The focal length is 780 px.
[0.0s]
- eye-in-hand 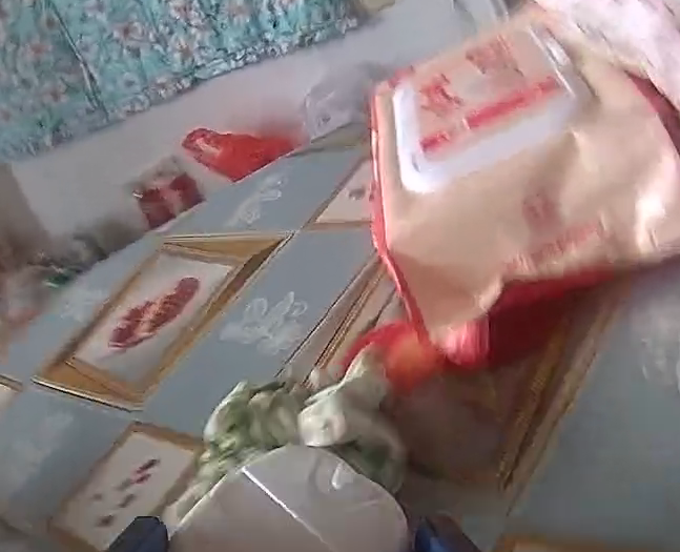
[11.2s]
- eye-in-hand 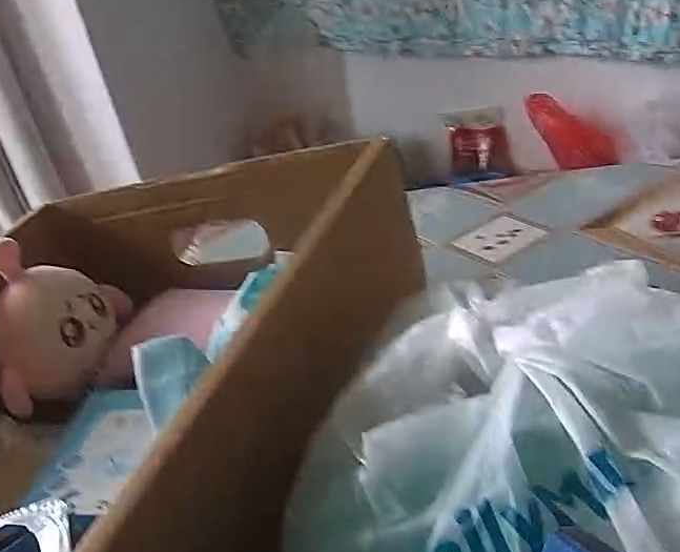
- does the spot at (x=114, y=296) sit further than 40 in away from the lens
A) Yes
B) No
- B
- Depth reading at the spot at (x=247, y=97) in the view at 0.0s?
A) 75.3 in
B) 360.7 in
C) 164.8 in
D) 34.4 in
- A
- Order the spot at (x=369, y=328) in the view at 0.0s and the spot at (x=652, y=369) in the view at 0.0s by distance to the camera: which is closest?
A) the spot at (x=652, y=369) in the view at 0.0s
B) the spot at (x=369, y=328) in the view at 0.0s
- A
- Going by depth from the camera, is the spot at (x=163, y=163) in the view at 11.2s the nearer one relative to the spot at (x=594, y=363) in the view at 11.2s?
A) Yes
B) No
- B
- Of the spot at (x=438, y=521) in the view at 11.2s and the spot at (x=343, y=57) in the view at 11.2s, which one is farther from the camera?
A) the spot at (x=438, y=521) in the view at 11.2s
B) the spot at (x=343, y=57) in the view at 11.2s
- B
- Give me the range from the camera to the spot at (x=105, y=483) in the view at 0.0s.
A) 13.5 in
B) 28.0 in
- A
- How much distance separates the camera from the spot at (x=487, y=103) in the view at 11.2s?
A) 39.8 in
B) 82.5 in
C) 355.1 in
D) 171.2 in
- B
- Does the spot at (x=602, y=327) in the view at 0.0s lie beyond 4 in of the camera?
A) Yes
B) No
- A
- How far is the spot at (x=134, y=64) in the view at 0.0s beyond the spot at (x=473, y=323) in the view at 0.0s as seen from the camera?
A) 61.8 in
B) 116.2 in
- A
